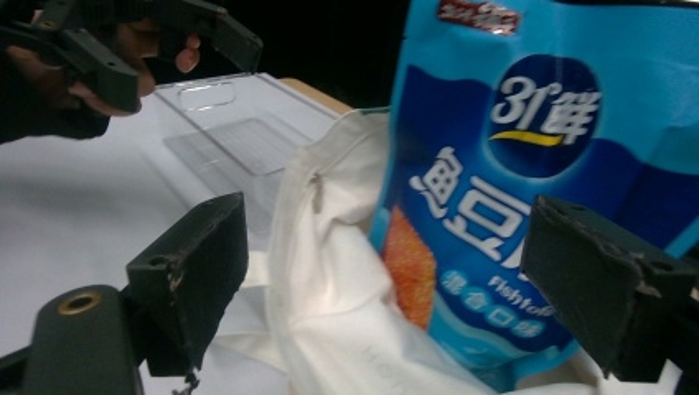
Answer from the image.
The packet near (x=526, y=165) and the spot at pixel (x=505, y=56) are 5.7 centimeters apart.
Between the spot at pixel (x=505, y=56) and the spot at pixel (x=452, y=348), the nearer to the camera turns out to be the spot at pixel (x=505, y=56).
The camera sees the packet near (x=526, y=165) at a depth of 18.8 centimeters.
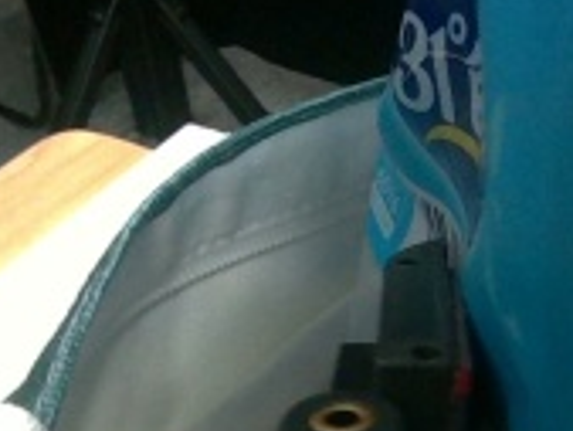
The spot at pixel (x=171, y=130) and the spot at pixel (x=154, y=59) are 15.5 centimeters apart.
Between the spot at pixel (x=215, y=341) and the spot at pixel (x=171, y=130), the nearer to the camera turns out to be the spot at pixel (x=215, y=341).
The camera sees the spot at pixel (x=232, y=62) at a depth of 152.6 centimeters.
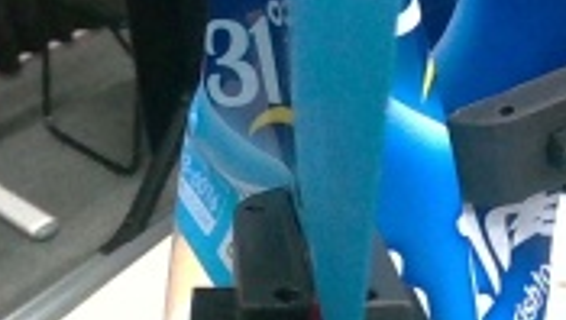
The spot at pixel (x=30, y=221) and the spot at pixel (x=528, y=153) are 162.9 centimeters apart.
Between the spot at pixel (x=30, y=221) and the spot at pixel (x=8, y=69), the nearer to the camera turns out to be the spot at pixel (x=30, y=221).
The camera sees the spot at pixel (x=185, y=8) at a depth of 151.9 centimeters.
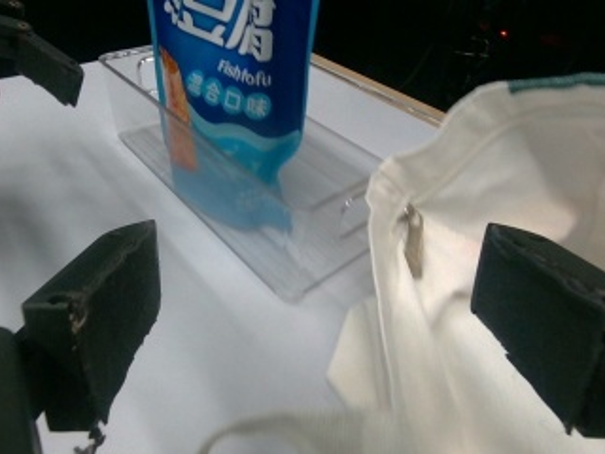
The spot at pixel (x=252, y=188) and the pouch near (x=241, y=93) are 5.4 centimeters apart.
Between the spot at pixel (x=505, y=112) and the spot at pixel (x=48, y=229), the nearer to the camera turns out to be the spot at pixel (x=505, y=112).
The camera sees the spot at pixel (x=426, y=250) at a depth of 20.2 centimeters.
